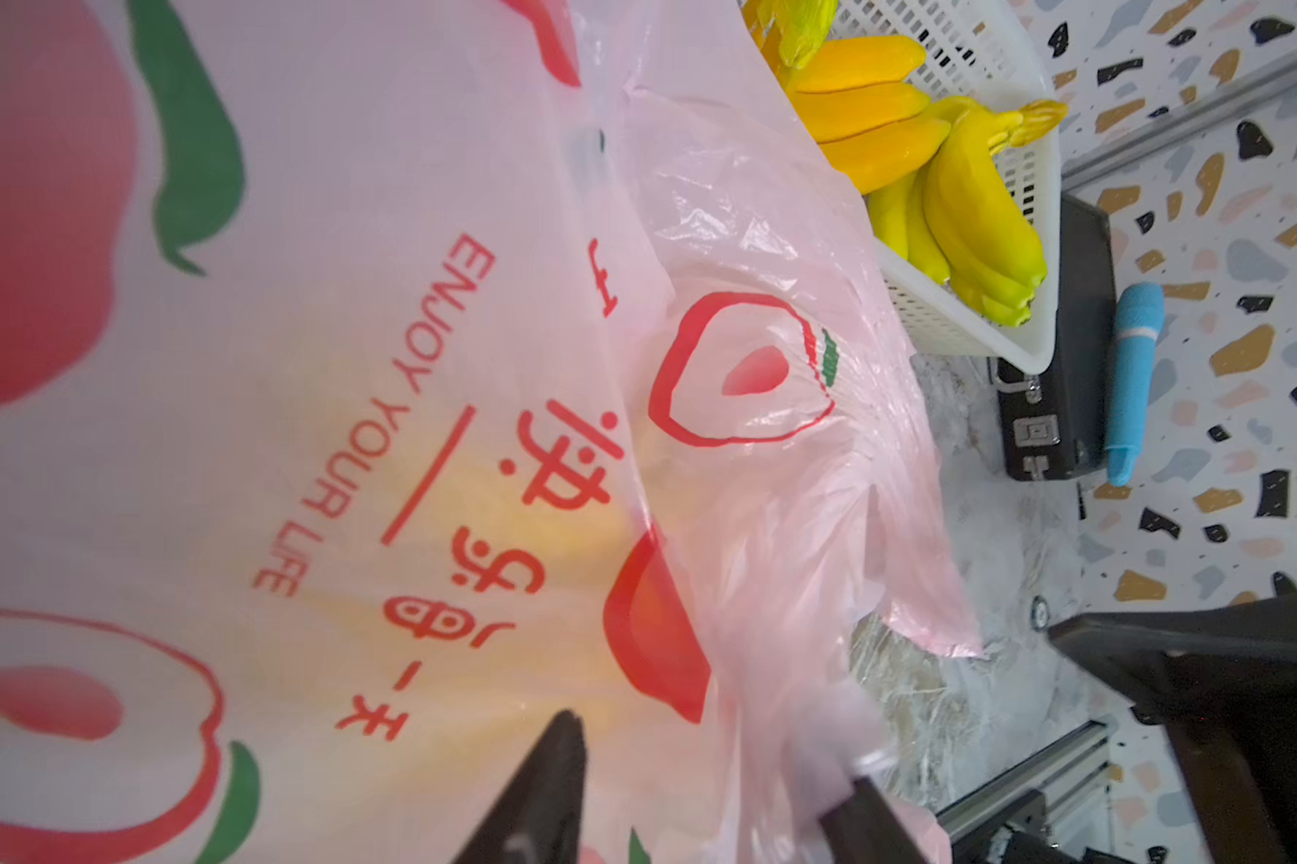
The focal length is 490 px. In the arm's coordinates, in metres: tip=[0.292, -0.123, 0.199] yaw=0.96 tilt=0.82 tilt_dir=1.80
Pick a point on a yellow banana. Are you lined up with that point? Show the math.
Yellow banana: pixel (844, 114)
Going straight down, the gripper lands at: (479, 599)
Gap right in the picture ≈ 0.221 m
Gap up in the picture ≈ 0.306 m
Picture right, in the arm's axes = (cos(yaw), sin(yaw)) = (cos(0.96), sin(0.96)) = (0.574, 0.819)
Picture up, in the arm's axes = (-sin(yaw), cos(yaw)) = (-0.819, 0.574)
Move = gap right × picture right + gap up × picture up = 0.221 × (0.574, 0.819) + 0.306 × (-0.819, 0.574) = (-0.124, 0.357) m
New position = tip + move = (0.292, -0.123) + (-0.124, 0.357) = (0.168, 0.234) m
Length of the move = √((-0.124)² + 0.357²) = 0.378 m
Lined up (within 0.02 m)? 0.378 ≥ 0.02, so no
